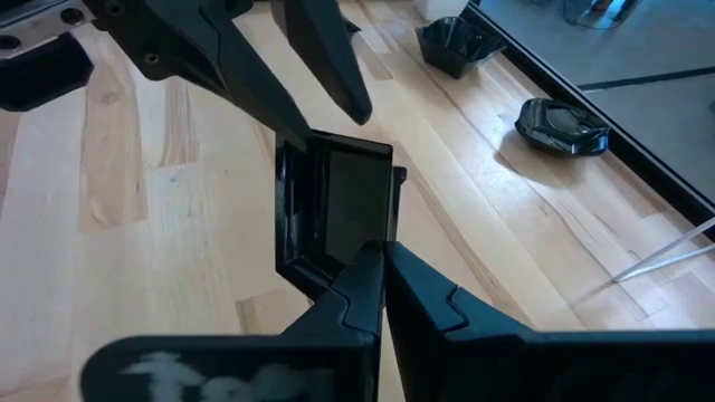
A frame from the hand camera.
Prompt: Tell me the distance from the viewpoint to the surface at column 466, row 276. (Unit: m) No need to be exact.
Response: 0.27 m.

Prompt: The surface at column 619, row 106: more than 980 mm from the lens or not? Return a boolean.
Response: True

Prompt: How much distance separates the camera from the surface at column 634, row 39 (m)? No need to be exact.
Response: 2.78 m.

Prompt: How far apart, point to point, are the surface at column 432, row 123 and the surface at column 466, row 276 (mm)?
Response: 173 mm.

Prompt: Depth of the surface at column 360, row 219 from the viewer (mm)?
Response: 119 mm.

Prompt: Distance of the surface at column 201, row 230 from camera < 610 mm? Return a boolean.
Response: True

